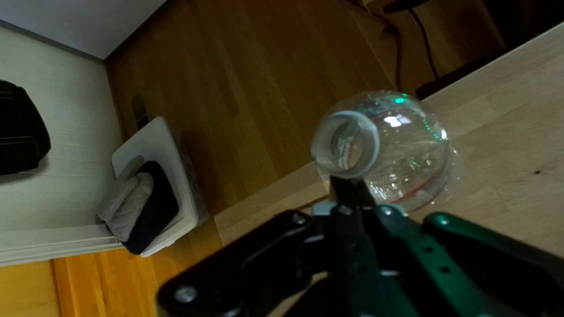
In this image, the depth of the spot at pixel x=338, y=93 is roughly 4.3 feet.
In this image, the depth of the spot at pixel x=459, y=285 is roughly 0.3 feet.
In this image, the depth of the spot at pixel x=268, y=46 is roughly 4.9 feet.
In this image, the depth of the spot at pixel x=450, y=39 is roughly 3.7 feet.
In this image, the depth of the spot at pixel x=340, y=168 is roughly 0.6 feet.
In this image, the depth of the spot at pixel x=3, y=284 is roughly 6.0 feet.
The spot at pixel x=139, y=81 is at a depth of 6.2 feet.
